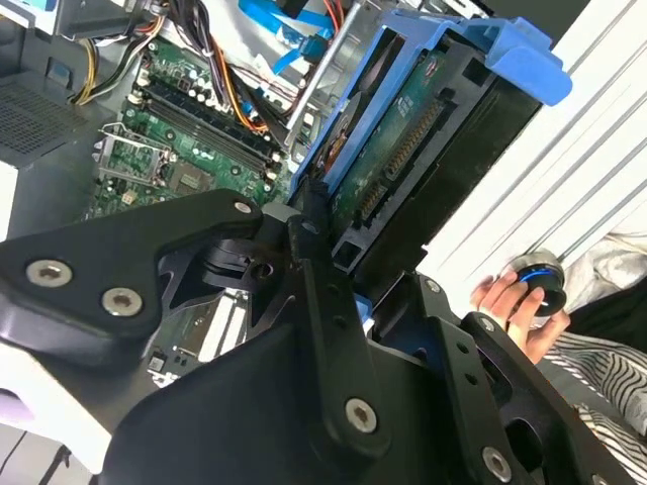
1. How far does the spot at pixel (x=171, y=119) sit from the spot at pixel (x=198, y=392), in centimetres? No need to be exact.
38 cm.
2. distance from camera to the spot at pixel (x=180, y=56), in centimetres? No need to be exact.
38 cm.
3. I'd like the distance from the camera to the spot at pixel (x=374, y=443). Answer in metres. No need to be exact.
0.06 m.
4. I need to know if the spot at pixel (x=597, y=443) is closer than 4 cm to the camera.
Nope.
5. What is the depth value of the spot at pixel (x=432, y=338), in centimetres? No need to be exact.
10 cm.
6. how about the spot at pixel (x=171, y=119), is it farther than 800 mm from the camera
Nope.
